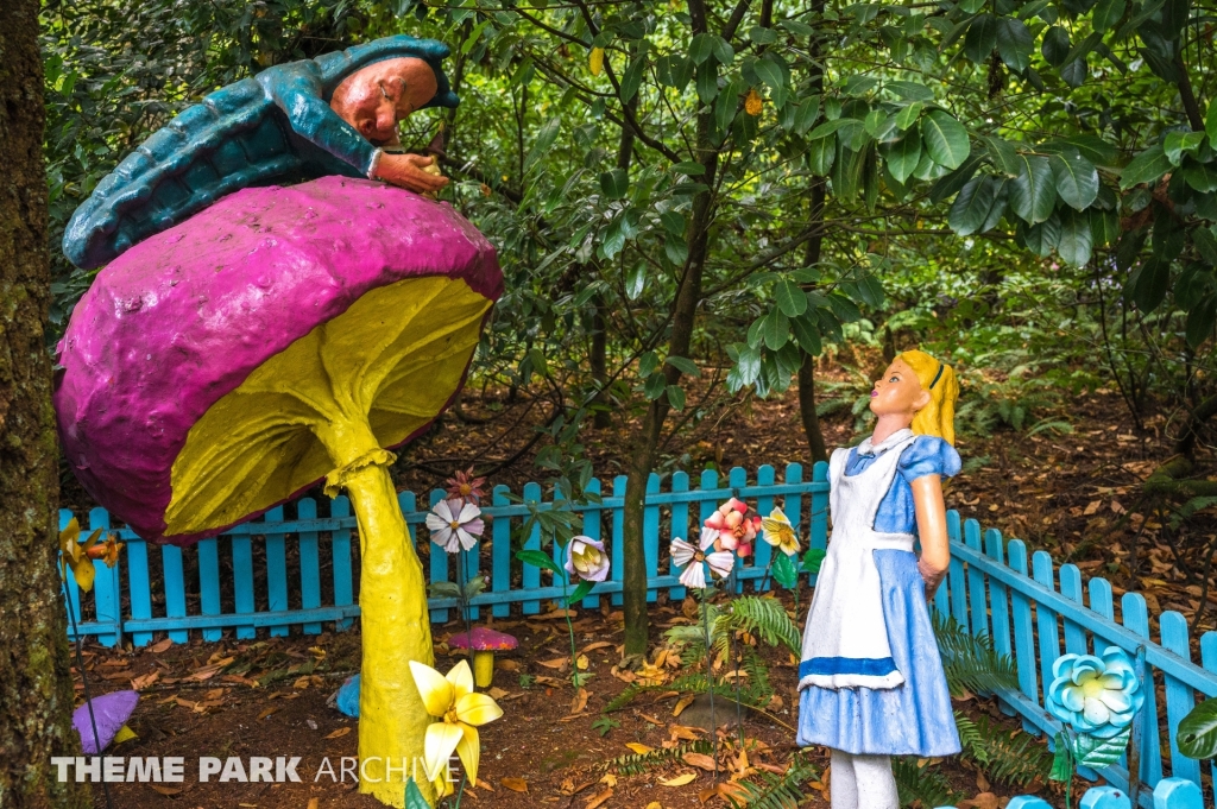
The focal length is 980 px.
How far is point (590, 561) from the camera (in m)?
3.842
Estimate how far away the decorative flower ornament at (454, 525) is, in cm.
392.2
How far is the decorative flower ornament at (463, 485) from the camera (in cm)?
396.9
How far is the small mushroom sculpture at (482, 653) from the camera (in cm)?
394.7
